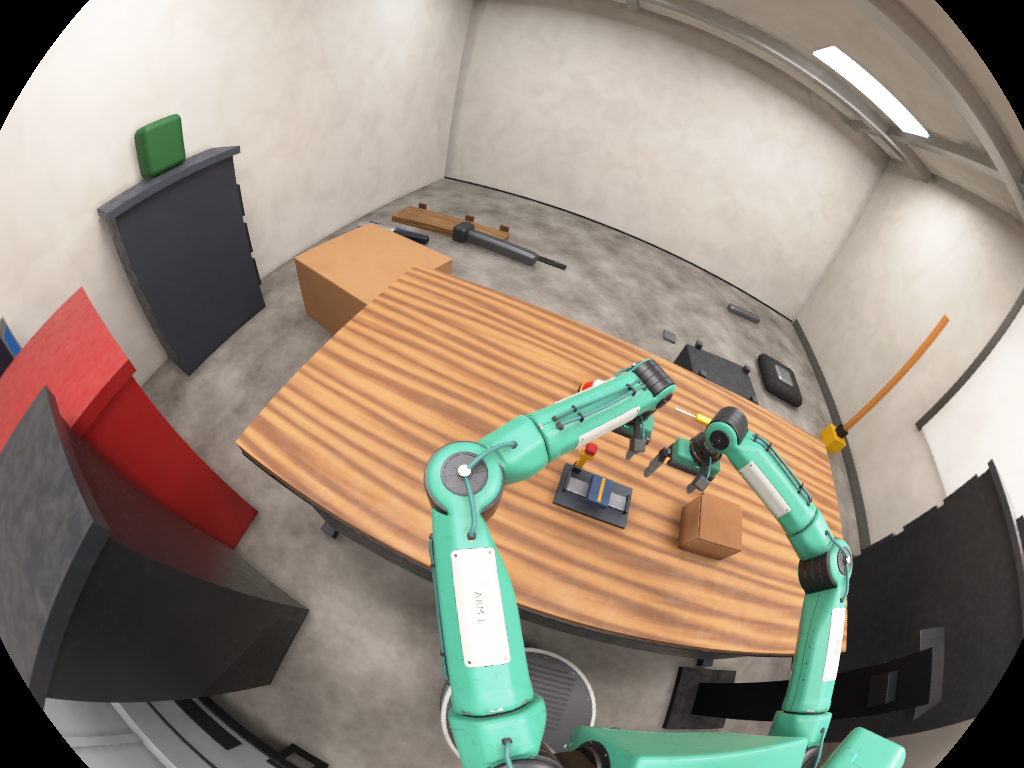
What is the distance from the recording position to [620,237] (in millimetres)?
4300

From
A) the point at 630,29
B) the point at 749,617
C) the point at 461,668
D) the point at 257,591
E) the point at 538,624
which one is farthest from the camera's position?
the point at 630,29

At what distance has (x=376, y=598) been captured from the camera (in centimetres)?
122.8

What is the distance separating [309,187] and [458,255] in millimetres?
1632

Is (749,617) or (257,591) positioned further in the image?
(257,591)

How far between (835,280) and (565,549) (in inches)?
211.92

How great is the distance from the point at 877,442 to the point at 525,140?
5642 millimetres

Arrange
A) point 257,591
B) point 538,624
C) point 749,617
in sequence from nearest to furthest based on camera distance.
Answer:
1. point 749,617
2. point 257,591
3. point 538,624

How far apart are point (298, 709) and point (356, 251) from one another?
2.569m

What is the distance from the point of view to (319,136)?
2.197 metres

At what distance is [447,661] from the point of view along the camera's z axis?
11.46 inches

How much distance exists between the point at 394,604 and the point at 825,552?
4.993ft

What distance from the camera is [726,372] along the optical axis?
2.309 m

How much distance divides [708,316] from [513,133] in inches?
141.37

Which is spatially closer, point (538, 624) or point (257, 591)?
point (257, 591)

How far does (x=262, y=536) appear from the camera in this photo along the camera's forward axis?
124.6 cm

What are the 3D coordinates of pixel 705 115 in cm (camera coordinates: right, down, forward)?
(243.3, -337.6, 291.0)

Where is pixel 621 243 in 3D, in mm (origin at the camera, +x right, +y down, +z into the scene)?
(1452, -1863, 4153)

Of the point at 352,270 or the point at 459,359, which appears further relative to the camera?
the point at 352,270

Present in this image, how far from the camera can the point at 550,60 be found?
3060mm

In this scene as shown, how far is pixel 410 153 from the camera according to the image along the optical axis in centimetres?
359.8

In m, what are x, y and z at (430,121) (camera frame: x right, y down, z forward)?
(-1.083, -3.489, 3.564)

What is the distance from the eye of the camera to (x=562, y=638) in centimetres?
125.5
